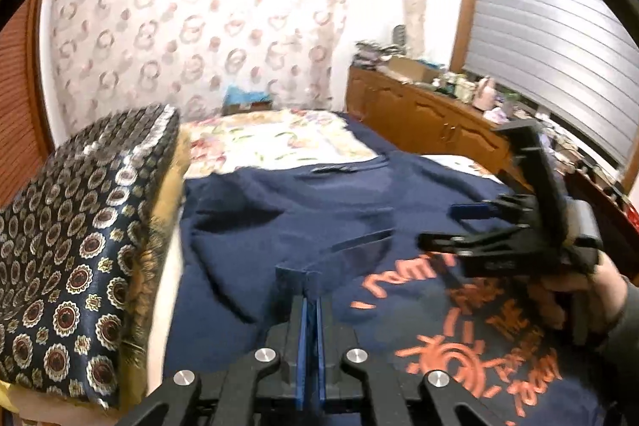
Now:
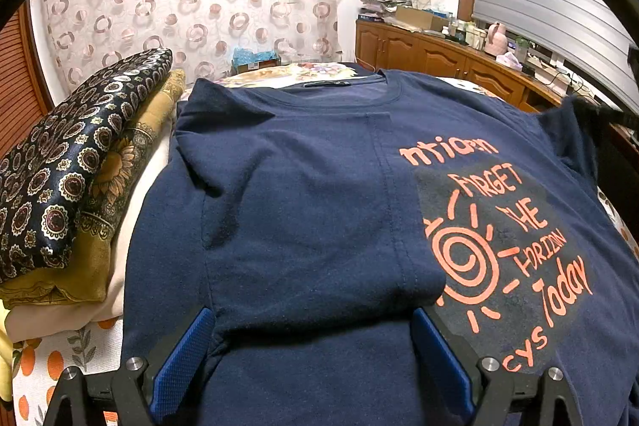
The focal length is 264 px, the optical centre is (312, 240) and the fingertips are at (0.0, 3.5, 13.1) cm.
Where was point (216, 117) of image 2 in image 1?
[231, 215]
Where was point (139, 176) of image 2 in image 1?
[158, 284]
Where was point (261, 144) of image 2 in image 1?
[274, 250]
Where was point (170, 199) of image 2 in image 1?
[197, 320]
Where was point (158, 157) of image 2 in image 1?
[173, 256]
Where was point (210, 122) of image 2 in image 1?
[225, 219]
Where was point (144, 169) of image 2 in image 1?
[162, 274]
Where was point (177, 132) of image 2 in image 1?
[194, 231]
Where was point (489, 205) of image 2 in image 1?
[481, 320]
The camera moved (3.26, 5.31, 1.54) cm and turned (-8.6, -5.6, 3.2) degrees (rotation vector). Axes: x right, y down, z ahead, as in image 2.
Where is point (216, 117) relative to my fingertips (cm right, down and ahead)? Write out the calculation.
In image 1: (231, 215)
Lens distortion: too large to triangulate
Depth by eye ~ 18.6 cm
Right of the camera ~ -7.7 cm
Down from the camera ~ -9.9 cm
Offset = (right, down, depth) - fingertips = (-7.7, -9.9, 18.6) - (0.0, 3.5, 13.1) = (-7.7, -13.4, 5.5) cm
Is that point where the fingertips would close? no
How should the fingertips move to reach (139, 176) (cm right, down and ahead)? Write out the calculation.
In image 1: (158, 284)
Lens distortion: too large to triangulate
Depth by eye ~ 14.6 cm
Right of the camera ~ -11.7 cm
Down from the camera ~ -4.4 cm
Offset = (right, down, depth) - fingertips = (-11.7, -4.4, 14.6) - (0.0, 3.5, 13.1) = (-11.7, -7.9, 1.5) cm
Is that point where the fingertips would close? no
